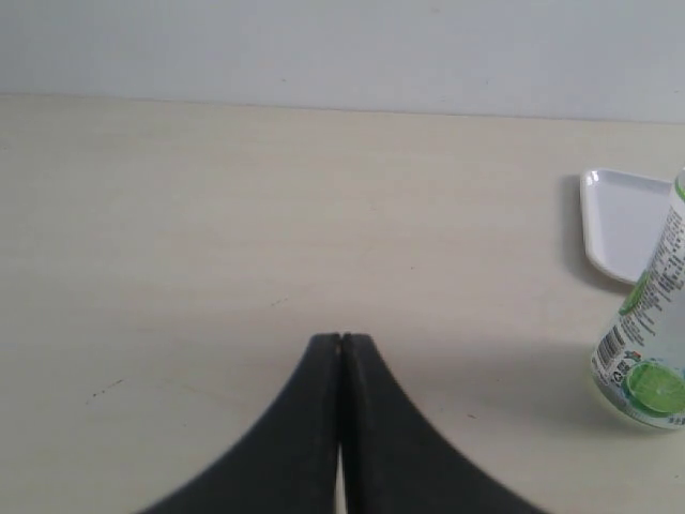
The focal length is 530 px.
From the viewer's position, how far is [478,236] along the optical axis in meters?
0.461

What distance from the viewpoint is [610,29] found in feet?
2.010

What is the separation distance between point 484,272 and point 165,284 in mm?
246

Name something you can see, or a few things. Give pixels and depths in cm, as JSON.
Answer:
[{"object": "wall", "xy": [320, 42], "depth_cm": 61.7}]

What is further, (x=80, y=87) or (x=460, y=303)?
(x=80, y=87)

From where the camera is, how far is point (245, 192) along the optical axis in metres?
0.497

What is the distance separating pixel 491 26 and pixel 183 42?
356 mm

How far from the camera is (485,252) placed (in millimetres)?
443

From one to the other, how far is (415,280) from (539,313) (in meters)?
0.093

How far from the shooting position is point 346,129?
2.041 feet

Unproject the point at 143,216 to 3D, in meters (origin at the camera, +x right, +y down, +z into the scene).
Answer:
(-0.169, -0.014, 0.456)

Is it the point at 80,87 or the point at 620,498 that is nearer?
the point at 620,498

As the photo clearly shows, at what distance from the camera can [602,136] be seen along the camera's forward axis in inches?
25.45

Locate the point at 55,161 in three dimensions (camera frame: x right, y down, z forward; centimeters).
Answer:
(-27.9, -7.0, 52.1)

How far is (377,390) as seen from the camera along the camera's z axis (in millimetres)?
90

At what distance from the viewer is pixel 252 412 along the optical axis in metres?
0.306

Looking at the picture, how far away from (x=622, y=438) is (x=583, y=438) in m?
0.023

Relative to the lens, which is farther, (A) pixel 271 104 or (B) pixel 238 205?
(A) pixel 271 104
